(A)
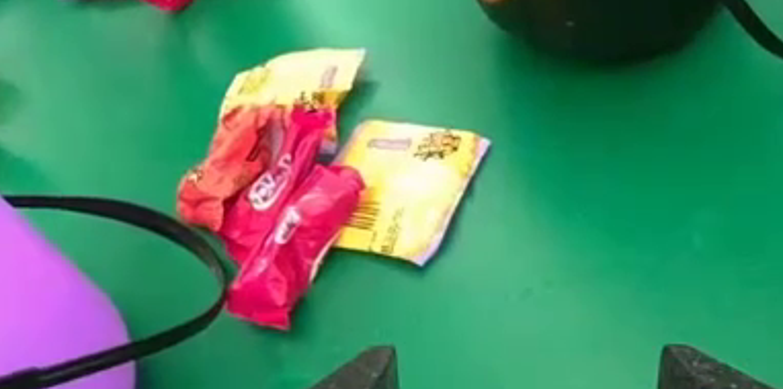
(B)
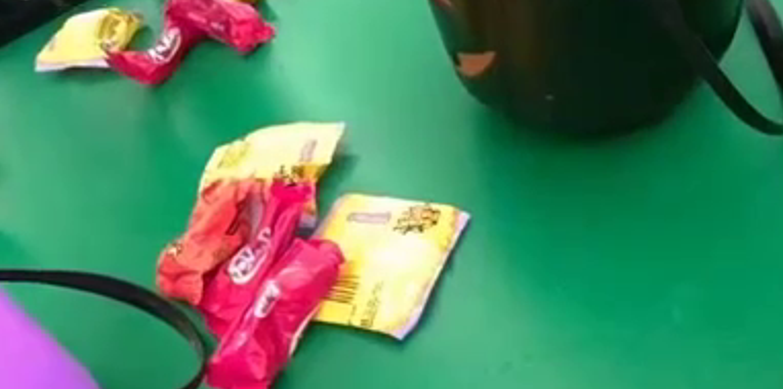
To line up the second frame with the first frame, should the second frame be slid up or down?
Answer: Up
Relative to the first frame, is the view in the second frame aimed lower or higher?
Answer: Higher
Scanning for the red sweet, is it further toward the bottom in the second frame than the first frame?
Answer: Yes
